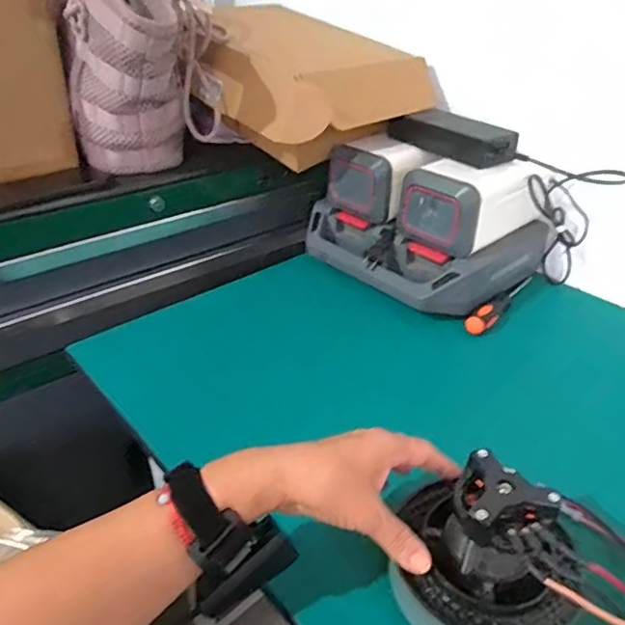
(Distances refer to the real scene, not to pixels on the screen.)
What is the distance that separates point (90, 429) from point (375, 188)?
51.7 centimetres

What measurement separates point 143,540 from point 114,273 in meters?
0.496

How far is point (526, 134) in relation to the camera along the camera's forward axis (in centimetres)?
157.1

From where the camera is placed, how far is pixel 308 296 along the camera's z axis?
29.00 inches

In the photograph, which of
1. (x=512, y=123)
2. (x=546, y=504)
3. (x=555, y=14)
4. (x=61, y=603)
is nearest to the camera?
(x=61, y=603)

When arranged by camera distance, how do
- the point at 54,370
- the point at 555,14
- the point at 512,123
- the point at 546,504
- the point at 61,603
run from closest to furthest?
the point at 61,603, the point at 546,504, the point at 54,370, the point at 555,14, the point at 512,123

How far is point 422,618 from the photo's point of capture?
36.4cm

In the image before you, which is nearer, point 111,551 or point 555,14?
point 111,551

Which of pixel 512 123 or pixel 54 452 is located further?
pixel 512 123

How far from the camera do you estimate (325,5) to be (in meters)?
1.371

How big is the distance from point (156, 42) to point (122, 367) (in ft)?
1.257

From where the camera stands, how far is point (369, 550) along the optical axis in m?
0.419

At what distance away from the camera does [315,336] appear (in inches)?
29.46

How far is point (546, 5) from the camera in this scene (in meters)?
1.316

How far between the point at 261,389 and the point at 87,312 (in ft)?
0.841

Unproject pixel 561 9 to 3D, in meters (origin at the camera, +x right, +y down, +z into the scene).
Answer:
(0.593, -0.722, 1.302)

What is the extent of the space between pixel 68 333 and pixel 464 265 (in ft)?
1.712

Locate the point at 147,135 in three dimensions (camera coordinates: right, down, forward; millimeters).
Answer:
(-217, -232, 717)

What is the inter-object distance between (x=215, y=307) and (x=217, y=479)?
1.336 feet

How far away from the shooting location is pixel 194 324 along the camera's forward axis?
0.713 m

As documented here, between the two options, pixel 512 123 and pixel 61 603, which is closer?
pixel 61 603

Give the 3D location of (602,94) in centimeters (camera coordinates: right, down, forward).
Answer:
(71.9, -54.2, 135.7)

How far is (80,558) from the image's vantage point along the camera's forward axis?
30.2 cm
